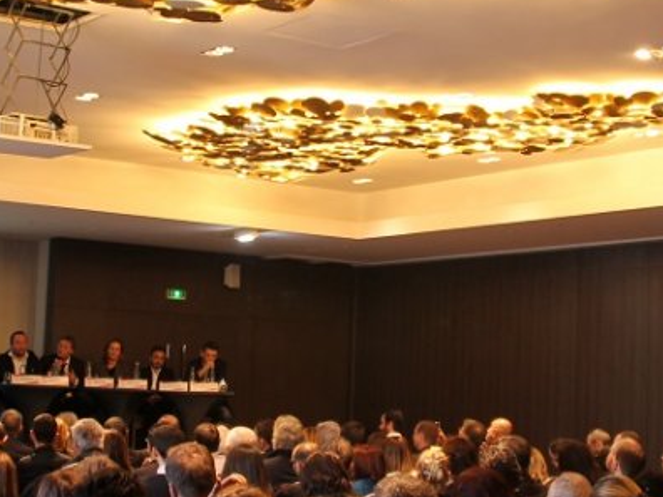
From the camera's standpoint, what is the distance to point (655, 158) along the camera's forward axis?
45.5 ft

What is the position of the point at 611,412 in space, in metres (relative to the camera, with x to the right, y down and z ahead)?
(3.32, 1.94, 16.42)

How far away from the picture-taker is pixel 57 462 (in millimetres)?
7862

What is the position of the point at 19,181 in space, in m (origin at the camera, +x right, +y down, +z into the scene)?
(-3.33, -0.72, 14.94)

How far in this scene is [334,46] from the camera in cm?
993

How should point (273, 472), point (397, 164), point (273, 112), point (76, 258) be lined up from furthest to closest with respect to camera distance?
1. point (76, 258)
2. point (397, 164)
3. point (273, 112)
4. point (273, 472)

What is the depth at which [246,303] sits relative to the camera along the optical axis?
19.4 metres

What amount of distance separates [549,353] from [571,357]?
364 millimetres

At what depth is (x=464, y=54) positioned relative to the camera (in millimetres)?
10096

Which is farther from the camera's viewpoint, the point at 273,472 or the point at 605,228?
the point at 605,228

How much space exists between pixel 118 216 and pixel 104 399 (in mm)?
2487

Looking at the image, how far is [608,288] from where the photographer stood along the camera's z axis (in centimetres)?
1669

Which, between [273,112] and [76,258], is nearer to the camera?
[273,112]

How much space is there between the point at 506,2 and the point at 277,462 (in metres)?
3.23

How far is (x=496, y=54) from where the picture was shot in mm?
10051

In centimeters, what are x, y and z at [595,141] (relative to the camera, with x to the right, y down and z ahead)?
(247, -100, 1295)

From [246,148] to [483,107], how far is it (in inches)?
102

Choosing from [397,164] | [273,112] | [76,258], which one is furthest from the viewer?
[76,258]

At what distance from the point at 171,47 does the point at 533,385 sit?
8.87 meters

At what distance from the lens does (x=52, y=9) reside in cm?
930

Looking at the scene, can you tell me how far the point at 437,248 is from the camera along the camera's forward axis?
18035 mm

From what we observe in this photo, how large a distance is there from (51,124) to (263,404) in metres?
9.95

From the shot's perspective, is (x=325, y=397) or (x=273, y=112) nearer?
(x=273, y=112)
